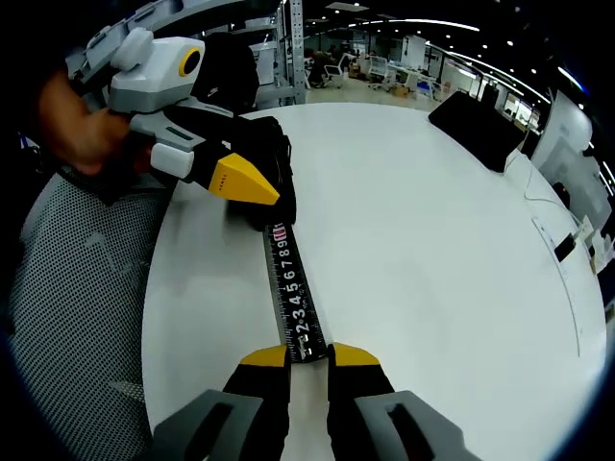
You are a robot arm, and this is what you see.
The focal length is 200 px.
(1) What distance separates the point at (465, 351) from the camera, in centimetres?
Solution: 10.5 centimetres
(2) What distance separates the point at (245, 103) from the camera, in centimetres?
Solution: 87.9 centimetres
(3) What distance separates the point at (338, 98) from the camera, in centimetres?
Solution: 248.6 centimetres
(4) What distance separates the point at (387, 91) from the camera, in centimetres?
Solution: 288.1 centimetres
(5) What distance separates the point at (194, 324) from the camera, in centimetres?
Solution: 12.8 centimetres
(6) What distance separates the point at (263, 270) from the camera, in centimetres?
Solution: 15.2 centimetres
